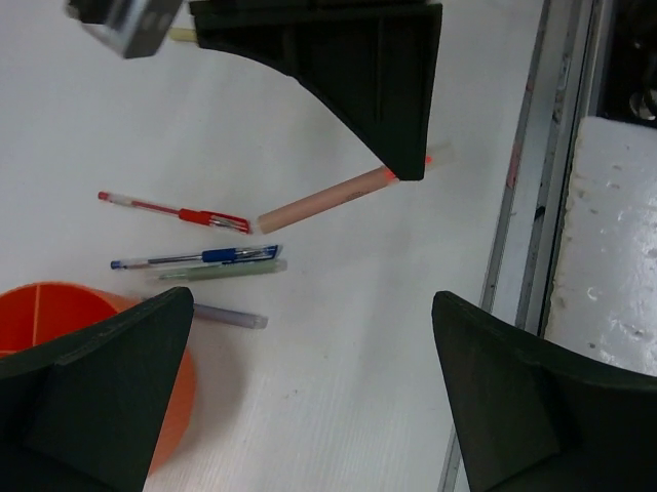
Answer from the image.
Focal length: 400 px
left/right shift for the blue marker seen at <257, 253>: Left 5.2 cm
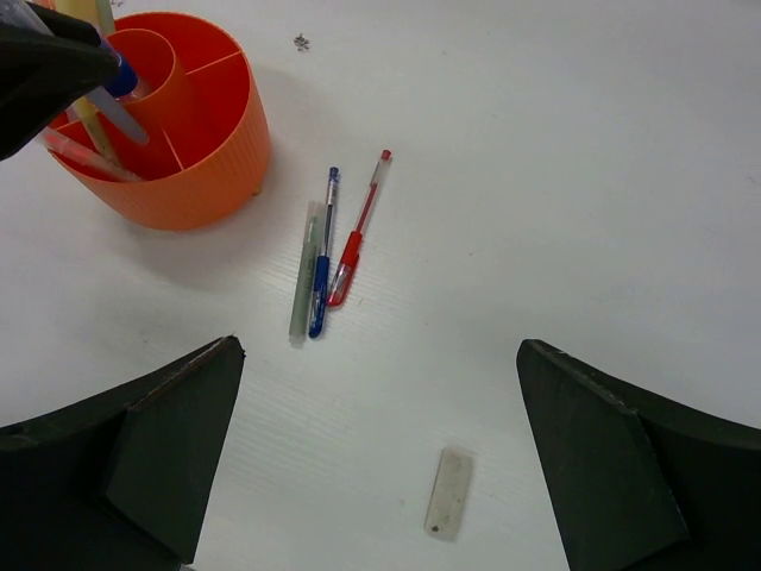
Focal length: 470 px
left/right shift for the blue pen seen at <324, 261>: Left 4.3 cm
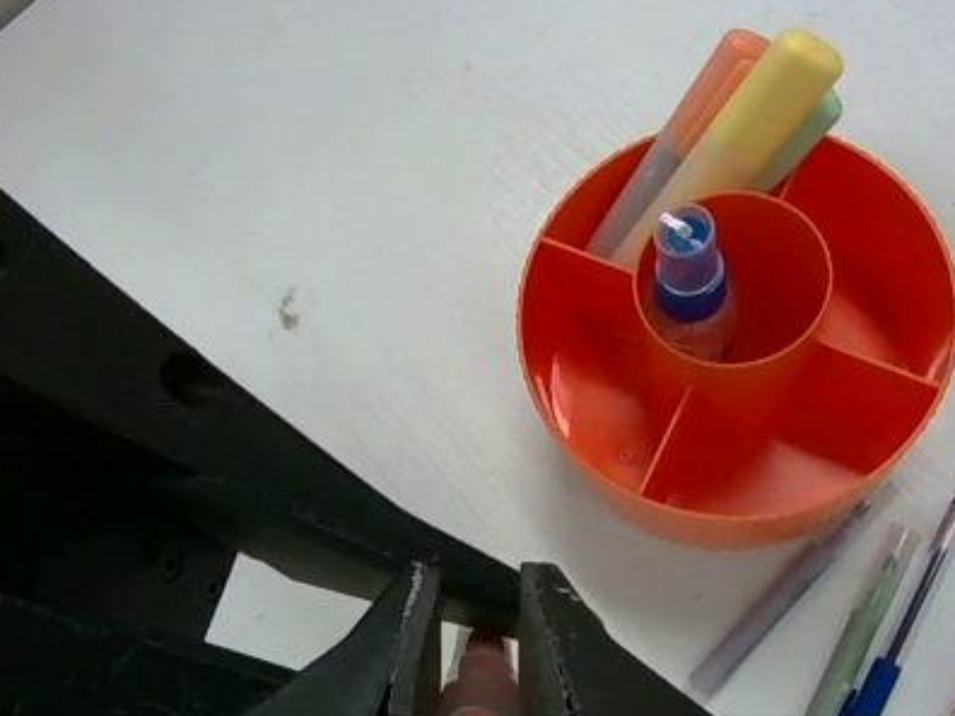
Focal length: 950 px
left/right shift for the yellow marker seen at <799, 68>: Right 9.6 cm
